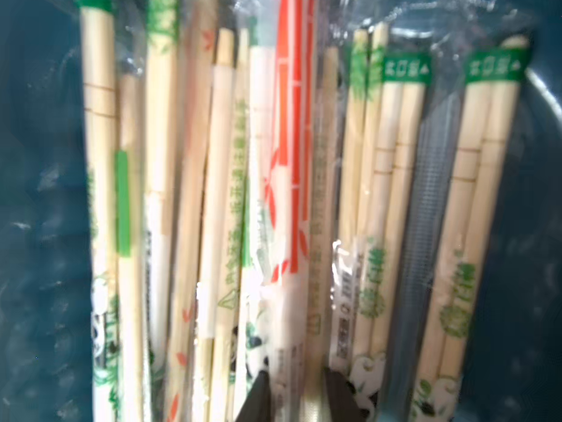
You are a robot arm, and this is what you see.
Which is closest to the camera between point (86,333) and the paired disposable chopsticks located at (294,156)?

paired disposable chopsticks located at (294,156)

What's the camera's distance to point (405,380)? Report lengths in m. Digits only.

0.083

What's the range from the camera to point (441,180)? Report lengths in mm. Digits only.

71

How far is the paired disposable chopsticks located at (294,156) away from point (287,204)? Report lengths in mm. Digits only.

11

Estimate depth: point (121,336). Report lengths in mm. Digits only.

95

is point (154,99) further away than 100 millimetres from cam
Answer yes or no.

No

